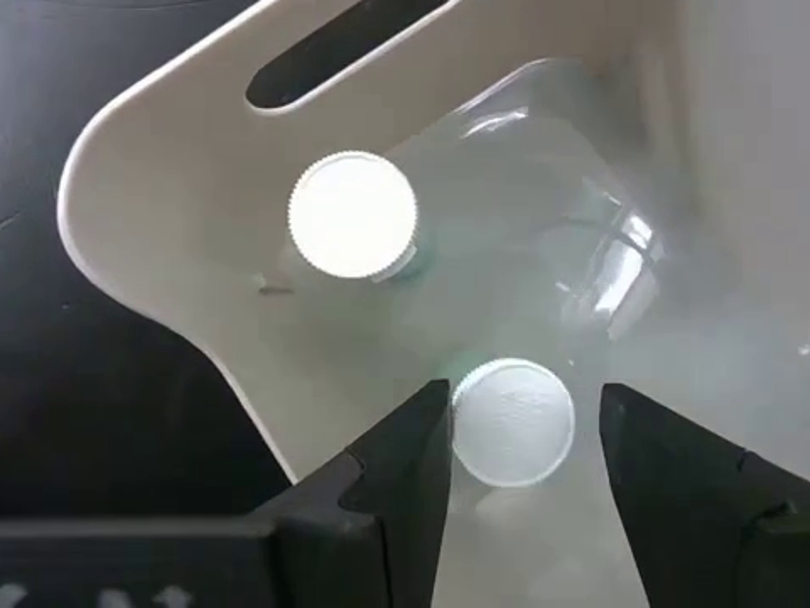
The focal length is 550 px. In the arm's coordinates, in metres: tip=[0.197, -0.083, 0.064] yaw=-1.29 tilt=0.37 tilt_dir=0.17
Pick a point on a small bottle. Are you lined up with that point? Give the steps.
Small bottle: at (513, 421)
Where the gripper would land: (529, 404)
Gap right in the image ~ -0.004 m
Gap up in the image ~ -0.001 m
Image right, in the arm's axes = (cos(yaw), sin(yaw)) = (cos(-1.29), sin(-1.29)) = (0.277, -0.961)
Image up, in the arm's axes = (-sin(yaw), cos(yaw)) = (0.961, 0.277)
Move = gap right * image right + gap up * image up = -0.004 * (0.277, -0.961) + (-0.001) * (0.961, 0.277) = (-0.002, 0.004) m
Target = tip + move = (0.197, -0.083) + (-0.002, 0.004) = (0.195, -0.079) m
Distance to move = sqrt((-0.002)**2 + 0.004**2) = 0.004 m
Lined up (within 0.02 m)? 0.004 < 0.02, so yes
